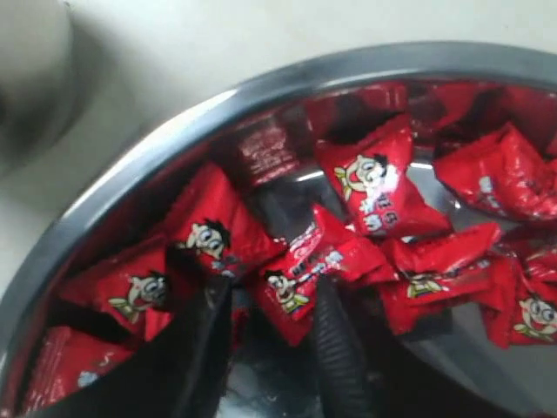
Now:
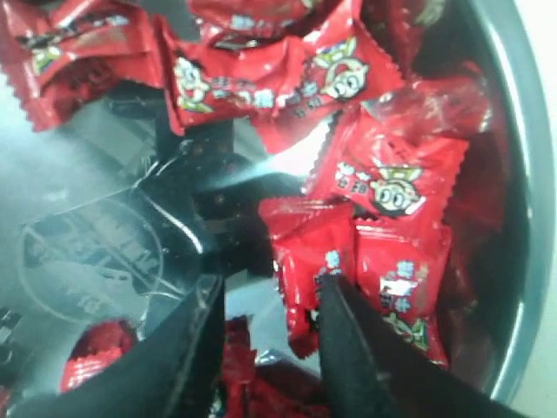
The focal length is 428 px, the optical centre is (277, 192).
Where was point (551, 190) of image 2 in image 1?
out of view
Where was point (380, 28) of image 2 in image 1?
out of view
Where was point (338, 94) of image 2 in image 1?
out of view
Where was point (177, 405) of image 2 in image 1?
on the gripper
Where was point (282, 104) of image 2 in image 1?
out of view
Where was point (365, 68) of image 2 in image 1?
out of view
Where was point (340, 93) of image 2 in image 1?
out of view
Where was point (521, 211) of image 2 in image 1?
out of view
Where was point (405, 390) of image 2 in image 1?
on the gripper
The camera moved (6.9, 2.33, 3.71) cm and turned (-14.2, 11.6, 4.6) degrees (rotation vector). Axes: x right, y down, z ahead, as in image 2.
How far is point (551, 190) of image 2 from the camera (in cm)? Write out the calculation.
Match in image 1: out of view, so can't triangulate
Depth by eye ≈ 10.1 cm
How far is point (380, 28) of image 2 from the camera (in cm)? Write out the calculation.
Match in image 1: out of view, so can't triangulate
Depth by eye ≈ 10.8 cm
